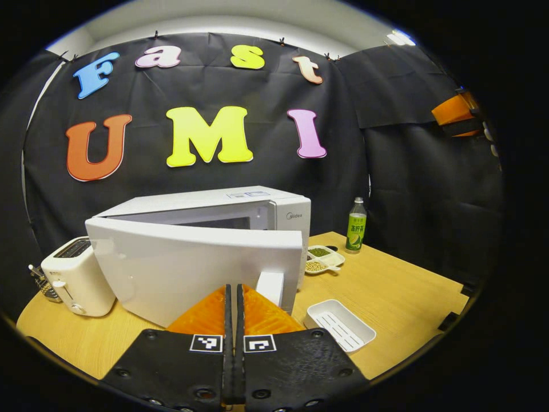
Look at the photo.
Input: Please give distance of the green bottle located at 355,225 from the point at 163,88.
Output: 92.8 centimetres
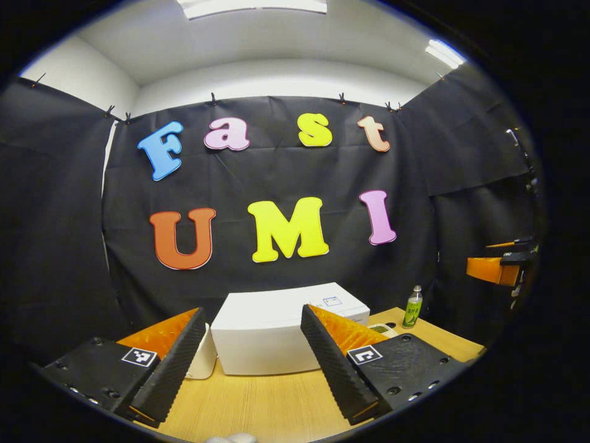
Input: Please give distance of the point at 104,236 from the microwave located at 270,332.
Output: 83.8 centimetres
